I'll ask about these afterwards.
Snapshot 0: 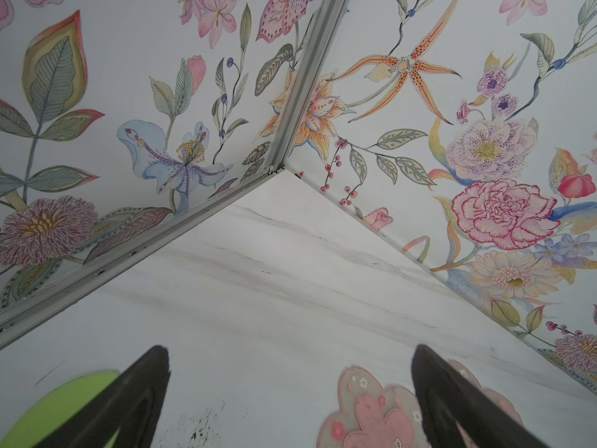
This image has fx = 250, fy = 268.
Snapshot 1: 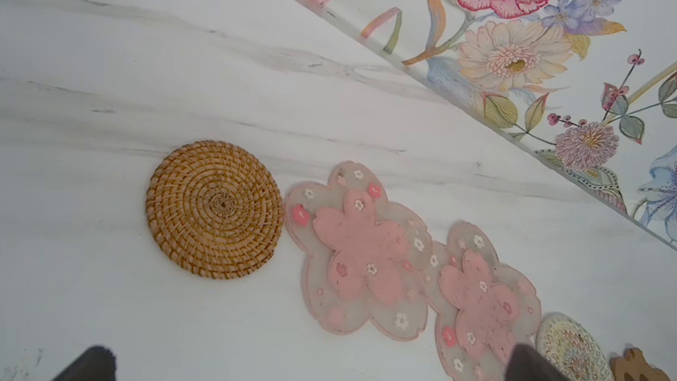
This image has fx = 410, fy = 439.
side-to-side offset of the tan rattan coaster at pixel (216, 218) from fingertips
left 6.9cm
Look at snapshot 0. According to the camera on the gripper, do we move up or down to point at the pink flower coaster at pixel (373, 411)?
down
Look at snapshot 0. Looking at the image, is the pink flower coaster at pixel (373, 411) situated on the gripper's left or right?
right
